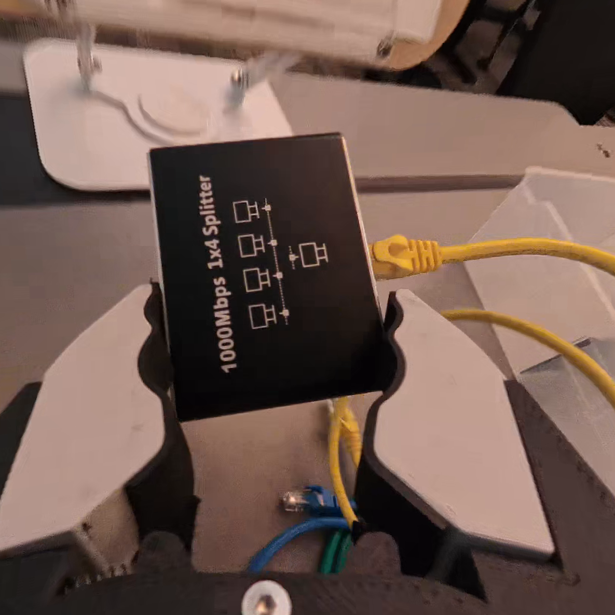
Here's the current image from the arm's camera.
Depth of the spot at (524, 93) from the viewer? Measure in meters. 0.861
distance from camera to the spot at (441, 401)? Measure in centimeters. 8.5
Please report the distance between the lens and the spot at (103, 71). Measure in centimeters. 36.0
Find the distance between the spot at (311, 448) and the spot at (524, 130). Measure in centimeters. 58.8
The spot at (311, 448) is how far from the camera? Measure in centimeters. 27.5
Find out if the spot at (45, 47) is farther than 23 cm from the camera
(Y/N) Y
